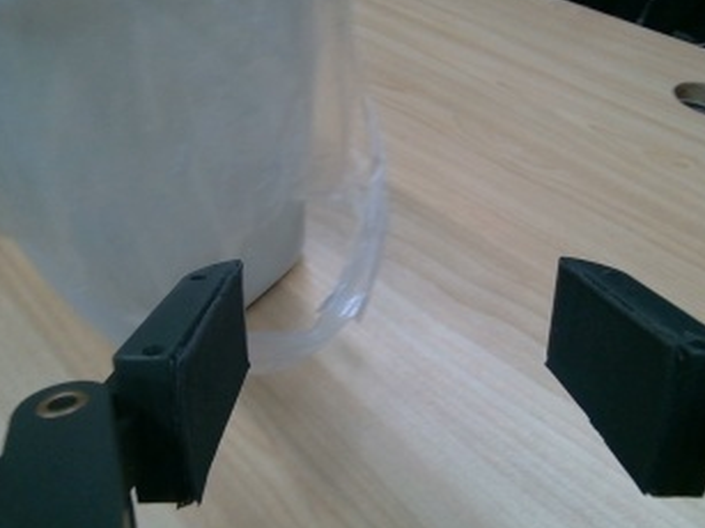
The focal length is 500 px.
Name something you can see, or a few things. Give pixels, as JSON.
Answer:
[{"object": "bagged bin", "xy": [104, 136]}]

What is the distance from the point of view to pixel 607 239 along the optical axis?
269mm

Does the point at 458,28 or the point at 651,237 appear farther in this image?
the point at 458,28

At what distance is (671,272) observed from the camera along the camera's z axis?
0.838 ft

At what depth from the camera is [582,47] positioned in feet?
1.363

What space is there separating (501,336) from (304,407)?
3.71 inches

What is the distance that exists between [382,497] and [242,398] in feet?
0.219

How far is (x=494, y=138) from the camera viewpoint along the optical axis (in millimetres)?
325

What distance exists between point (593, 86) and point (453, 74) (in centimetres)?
10.6

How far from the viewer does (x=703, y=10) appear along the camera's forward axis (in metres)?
1.770

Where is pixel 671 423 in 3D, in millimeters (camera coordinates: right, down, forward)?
(44, 22, 69)

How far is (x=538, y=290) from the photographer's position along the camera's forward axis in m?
0.245

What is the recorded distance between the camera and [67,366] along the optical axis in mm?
209

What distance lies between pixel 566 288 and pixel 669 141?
0.306 metres

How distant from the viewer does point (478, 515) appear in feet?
0.580

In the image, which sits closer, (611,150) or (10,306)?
(10,306)

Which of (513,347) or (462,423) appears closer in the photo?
(462,423)

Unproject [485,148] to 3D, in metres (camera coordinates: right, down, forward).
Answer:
(0.085, -0.074, 0.317)
